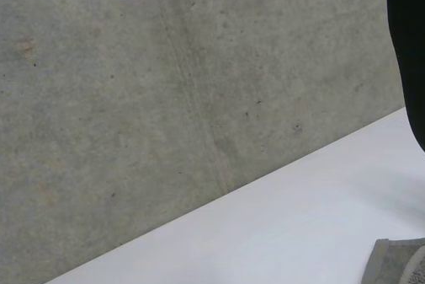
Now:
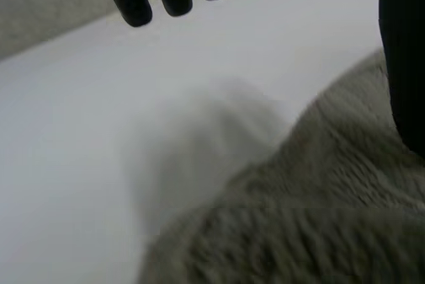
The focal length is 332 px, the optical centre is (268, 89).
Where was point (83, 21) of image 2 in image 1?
[149, 227]
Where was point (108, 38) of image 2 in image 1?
[170, 260]
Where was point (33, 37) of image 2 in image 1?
[105, 244]
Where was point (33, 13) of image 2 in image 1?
[110, 222]
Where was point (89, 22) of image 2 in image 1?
[154, 227]
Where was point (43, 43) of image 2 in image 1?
[113, 249]
